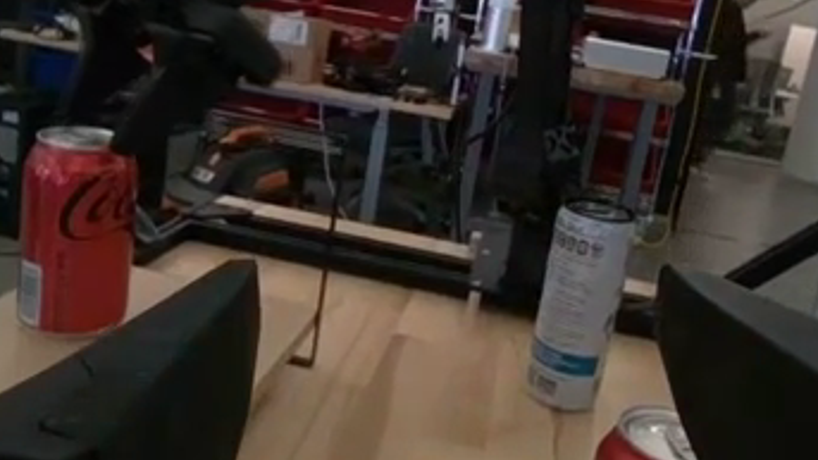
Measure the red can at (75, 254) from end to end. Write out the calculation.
True span ≈ 13.0 cm
Edge pixels: (72, 335), (82, 128)
Span in the image = √((82 − 72)² + (335 − 128)²) = 207 px
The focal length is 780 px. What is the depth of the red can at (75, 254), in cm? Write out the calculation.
Depth = focal length × true span ÷ span in the image = 780 × 13.0 ÷ 207 = 49.0 cm
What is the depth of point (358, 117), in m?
3.35
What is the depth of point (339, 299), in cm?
73.0
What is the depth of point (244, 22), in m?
0.42
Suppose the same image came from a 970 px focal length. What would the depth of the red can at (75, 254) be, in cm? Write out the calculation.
Depth = focal length × true span ÷ span in the image = 970 × 13.0 ÷ 207 = 60.9 cm
